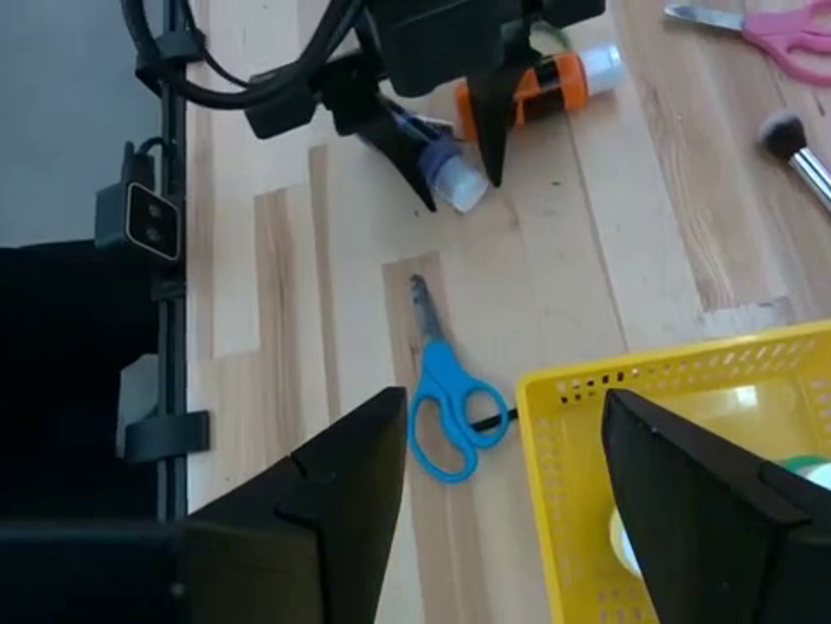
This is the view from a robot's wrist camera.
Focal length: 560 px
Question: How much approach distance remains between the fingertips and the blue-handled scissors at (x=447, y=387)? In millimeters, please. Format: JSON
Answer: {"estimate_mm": 186}

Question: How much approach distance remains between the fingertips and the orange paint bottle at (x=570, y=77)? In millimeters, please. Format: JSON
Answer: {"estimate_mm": 263}

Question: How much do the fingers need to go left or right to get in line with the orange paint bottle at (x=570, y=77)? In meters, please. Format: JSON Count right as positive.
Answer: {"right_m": 0.06}

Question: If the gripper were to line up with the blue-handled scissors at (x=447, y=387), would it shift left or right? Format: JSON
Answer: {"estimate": "left"}

